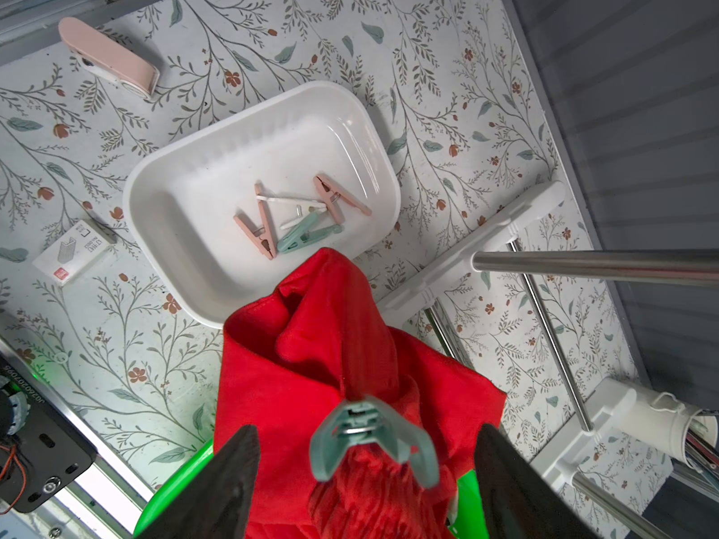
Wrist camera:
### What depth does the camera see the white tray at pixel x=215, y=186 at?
33 cm

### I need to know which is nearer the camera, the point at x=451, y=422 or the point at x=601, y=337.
the point at x=451, y=422

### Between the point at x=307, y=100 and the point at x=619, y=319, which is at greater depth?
the point at x=619, y=319

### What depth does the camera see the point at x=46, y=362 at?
29 cm

